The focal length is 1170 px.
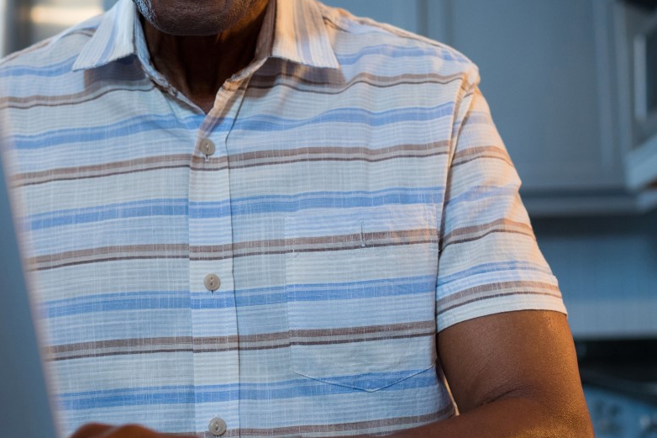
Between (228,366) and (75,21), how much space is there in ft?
9.41

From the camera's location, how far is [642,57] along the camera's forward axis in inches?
121

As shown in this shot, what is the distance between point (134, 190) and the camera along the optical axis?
3.77 ft

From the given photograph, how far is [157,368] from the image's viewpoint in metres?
1.09

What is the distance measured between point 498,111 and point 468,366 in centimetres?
247

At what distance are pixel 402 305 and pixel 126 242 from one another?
274mm

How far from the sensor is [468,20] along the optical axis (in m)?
3.44

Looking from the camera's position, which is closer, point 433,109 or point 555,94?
point 433,109

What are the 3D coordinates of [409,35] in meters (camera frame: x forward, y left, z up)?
(1.24, -0.09, 0.19)

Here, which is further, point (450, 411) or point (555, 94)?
point (555, 94)

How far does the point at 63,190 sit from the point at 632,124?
230 cm

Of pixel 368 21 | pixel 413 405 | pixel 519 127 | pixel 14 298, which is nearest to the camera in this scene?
pixel 14 298

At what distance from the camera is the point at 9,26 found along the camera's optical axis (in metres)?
3.56

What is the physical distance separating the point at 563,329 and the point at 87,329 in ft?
1.46

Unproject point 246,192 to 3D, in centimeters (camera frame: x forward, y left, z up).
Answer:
(113, 8, 3)

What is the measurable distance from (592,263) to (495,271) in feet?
9.11

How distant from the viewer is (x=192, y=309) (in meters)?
1.09

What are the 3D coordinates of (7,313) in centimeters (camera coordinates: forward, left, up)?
(41, 11, -3)

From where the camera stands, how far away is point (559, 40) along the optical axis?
3426mm

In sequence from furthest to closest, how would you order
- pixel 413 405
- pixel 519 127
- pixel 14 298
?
pixel 519 127 → pixel 413 405 → pixel 14 298

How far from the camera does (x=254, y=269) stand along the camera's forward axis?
3.63 feet

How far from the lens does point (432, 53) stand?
47.7 inches

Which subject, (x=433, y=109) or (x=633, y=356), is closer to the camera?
(x=433, y=109)
